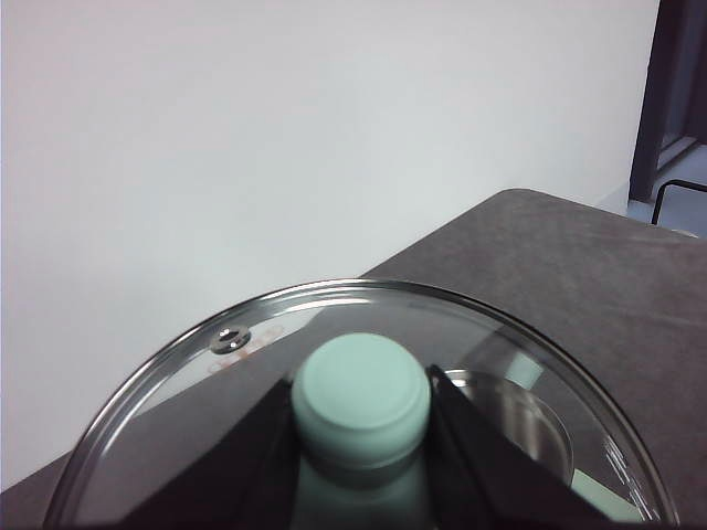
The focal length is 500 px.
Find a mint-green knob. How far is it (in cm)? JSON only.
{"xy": [359, 389], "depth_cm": 10.4}
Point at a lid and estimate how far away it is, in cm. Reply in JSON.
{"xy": [188, 396], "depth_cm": 15.7}
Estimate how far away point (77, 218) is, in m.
0.539
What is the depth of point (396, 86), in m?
0.772
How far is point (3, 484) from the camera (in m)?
0.593
